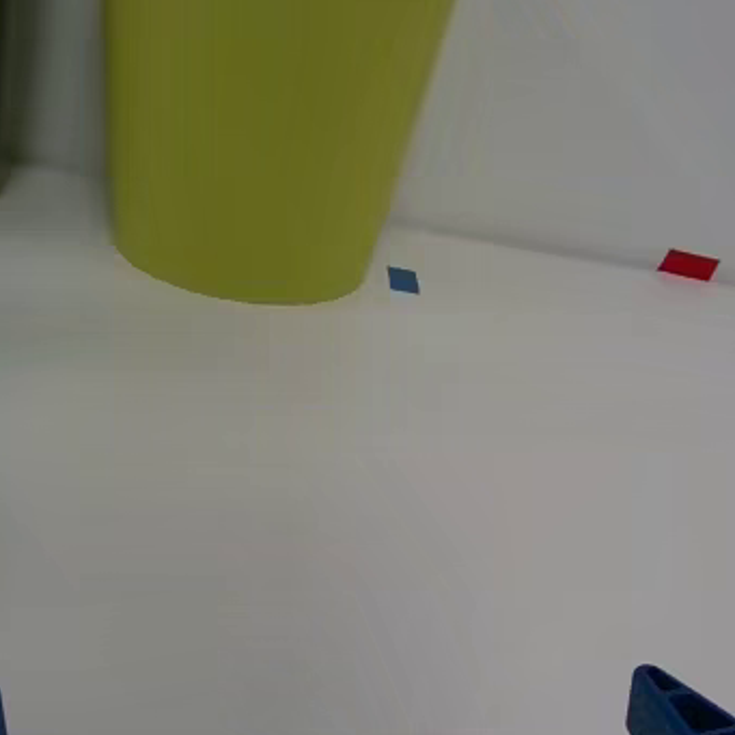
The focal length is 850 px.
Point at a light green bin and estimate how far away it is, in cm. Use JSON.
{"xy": [276, 9], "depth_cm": 37.5}
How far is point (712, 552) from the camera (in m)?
0.35
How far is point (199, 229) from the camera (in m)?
0.44
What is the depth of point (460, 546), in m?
0.32
